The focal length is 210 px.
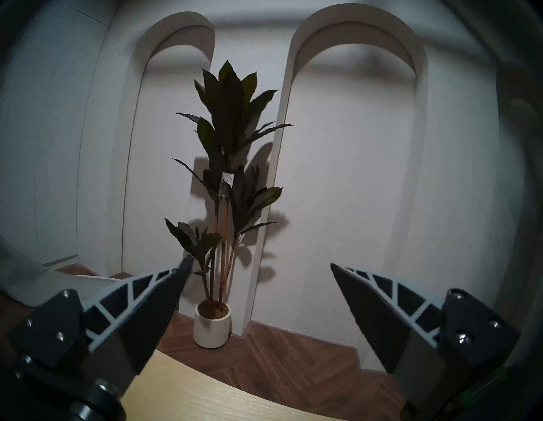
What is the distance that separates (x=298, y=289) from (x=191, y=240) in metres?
0.781

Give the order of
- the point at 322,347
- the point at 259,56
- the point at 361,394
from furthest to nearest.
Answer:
the point at 322,347, the point at 259,56, the point at 361,394

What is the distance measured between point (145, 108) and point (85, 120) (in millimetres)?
573

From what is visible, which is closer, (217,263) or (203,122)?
(203,122)

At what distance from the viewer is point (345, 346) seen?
1318 mm

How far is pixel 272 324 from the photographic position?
57.31 inches

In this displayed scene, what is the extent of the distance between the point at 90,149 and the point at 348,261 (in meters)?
2.175

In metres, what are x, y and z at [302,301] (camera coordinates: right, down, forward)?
(0.250, 0.635, 1.383)

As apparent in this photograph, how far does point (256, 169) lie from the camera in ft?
3.685

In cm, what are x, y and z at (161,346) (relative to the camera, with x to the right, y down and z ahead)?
(-60.4, 79.2, 106.0)

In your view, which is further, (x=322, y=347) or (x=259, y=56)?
(x=322, y=347)

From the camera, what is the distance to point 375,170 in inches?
47.52

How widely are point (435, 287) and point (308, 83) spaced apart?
4.721ft

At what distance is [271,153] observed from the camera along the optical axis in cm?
115.9

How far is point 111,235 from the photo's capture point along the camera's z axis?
1.624 metres

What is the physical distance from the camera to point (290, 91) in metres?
1.297

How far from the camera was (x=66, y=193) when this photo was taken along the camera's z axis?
1.488 m
